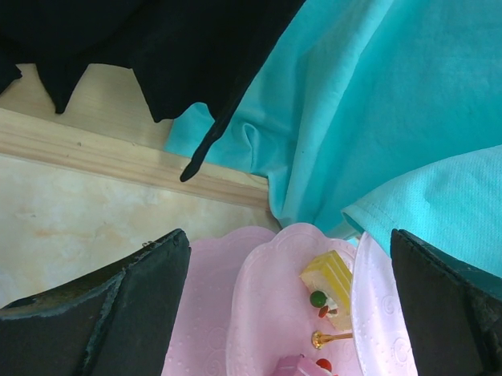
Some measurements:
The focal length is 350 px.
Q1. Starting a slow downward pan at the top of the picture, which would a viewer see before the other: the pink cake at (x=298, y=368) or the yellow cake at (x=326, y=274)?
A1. the yellow cake

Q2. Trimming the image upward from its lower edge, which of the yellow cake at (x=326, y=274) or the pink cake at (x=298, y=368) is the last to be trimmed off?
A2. the yellow cake

